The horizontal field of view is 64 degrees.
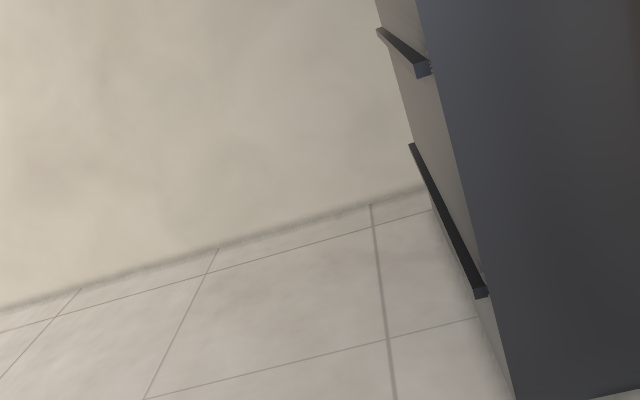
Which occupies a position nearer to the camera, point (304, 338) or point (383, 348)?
point (383, 348)

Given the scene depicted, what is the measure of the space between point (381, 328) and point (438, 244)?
0.37m

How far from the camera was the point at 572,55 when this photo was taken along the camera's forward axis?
0.64m

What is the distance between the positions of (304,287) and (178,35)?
0.92 metres

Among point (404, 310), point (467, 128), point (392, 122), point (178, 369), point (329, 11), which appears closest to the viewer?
point (467, 128)

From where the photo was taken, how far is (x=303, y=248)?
171.2 centimetres

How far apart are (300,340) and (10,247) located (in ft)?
4.59

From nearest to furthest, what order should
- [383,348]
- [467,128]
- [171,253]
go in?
1. [467,128]
2. [383,348]
3. [171,253]

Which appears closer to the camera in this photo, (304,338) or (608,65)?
(608,65)

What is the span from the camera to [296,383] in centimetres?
109.6

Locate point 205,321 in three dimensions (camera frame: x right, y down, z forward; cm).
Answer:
(-32.7, 34.7, 147.5)

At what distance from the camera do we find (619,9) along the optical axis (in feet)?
2.02

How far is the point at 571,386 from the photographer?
81.7 centimetres

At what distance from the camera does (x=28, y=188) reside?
1912 mm

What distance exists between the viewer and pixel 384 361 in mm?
1068

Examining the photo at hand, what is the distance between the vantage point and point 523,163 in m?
0.69

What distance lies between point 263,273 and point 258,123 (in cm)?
52.1

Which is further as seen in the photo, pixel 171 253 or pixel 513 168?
pixel 171 253

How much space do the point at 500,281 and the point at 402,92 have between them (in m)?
0.79

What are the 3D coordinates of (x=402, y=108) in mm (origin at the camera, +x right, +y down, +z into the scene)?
(279, -310, 1746)

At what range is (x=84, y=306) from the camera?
187.5 cm

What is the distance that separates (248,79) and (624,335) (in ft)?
4.37

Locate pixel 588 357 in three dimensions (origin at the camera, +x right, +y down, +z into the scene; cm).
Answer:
(41.4, 24.3, 79.5)
